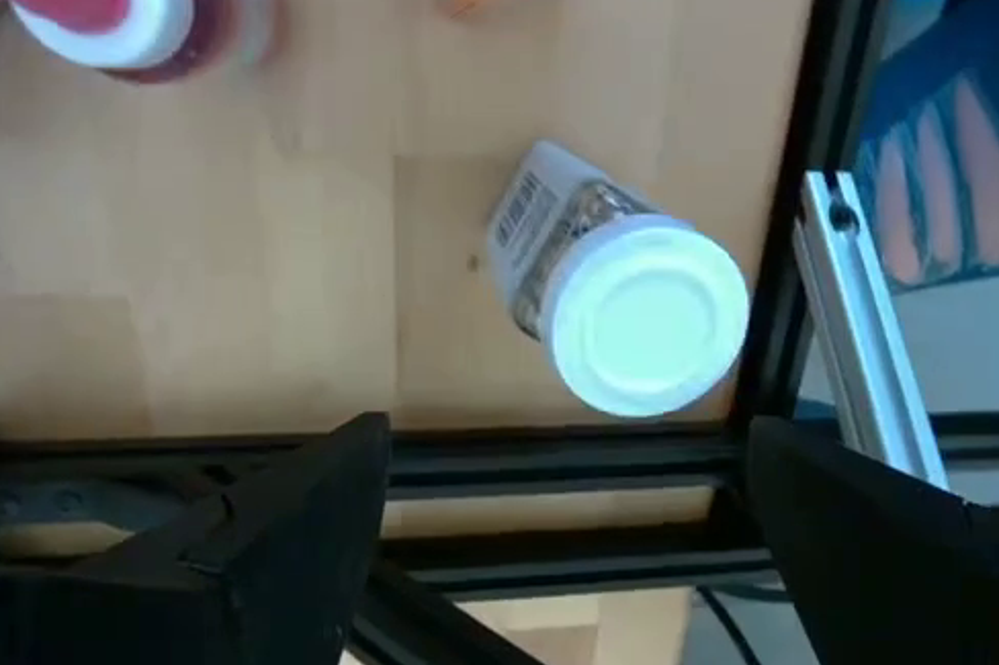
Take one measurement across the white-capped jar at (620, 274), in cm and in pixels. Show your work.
Physical size ≈ 4.1 cm
Opposite edges: (559, 374), (659, 212)
Size in the image = √((659 − 559)² + (374 − 212)²) = 190 px
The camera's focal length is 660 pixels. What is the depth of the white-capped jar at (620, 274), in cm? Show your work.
Distance from the camera = focal length × physical size ÷ size in the image = 660 × 4.1 ÷ 190 = 14.2 cm
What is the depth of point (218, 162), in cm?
21.8
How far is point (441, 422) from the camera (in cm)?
27.0
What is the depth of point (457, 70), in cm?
21.8
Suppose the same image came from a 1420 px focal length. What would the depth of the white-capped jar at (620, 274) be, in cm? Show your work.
Distance from the camera = focal length × physical size ÷ size in the image = 1420 × 4.1 ÷ 190 = 30.6 cm
